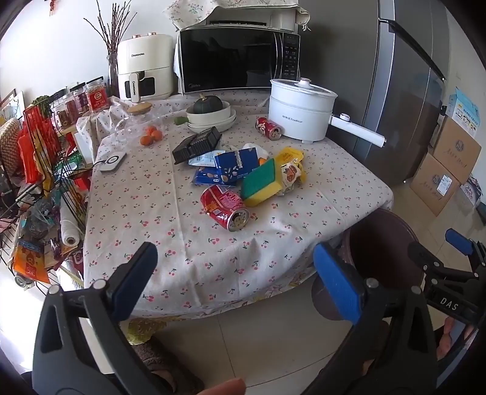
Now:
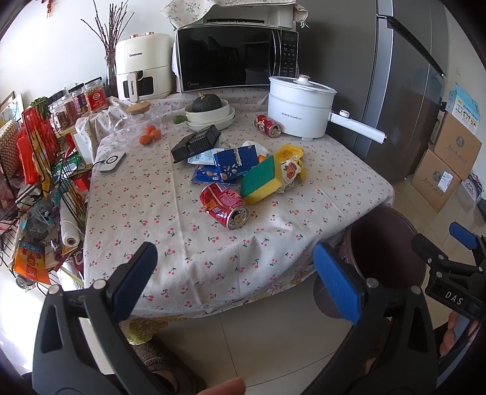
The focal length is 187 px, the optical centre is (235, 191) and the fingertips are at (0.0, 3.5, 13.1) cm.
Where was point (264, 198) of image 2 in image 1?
[264, 201]
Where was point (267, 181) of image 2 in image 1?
[268, 184]
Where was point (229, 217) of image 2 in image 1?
[230, 219]
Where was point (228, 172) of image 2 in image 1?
[229, 174]
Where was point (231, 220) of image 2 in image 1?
[231, 222]
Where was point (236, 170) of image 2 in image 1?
[237, 172]
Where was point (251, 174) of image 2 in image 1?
[251, 176]
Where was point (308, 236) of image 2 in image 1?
[307, 239]
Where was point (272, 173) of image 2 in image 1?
[273, 175]
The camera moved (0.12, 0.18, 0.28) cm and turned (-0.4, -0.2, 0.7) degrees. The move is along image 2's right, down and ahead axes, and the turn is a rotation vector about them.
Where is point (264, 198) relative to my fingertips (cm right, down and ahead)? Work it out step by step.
Match in image 1: (264, 201)
Lens distortion: small
With the camera's turn undone = (264, 201) rotated by (0.4, 0.2, -0.7) degrees = (265, 199)
Parallax in x = 265 − 264 = 1 px, too small to triangulate
Depth by eye ≈ 35.8 cm
Right of the camera ≈ 5.7 cm
Down from the camera ≈ 1.4 cm
From the fingertips = (right, down, depth) − fingertips = (5.7, 1.4, 35.8) − (0.0, 3.5, 13.1) = (5.7, -2.1, 22.7) cm
Between the fingers? no
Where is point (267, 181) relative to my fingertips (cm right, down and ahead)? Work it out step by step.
Match in image 1: (268, 184)
Lens distortion: small
With the camera's turn undone = (268, 184) rotated by (0.4, 0.2, -0.7) degrees = (269, 182)
Parallax in x = 269 − 267 = 2 px, too small to triangulate
Depth by eye ≈ 30.8 cm
Right of the camera = (x − centre x) × depth / focal length = (267 − 235) × 30.8 / 187 = 5.3 cm
Down from the camera = (y − centre y) × depth / focal length = (181 − 191) × 30.8 / 187 = -1.6 cm
From the fingertips = (right, down, depth) − fingertips = (5.3, -1.6, 30.8) − (0.0, 3.5, 13.1) = (5.3, -5.1, 17.7) cm
Between the fingers? no
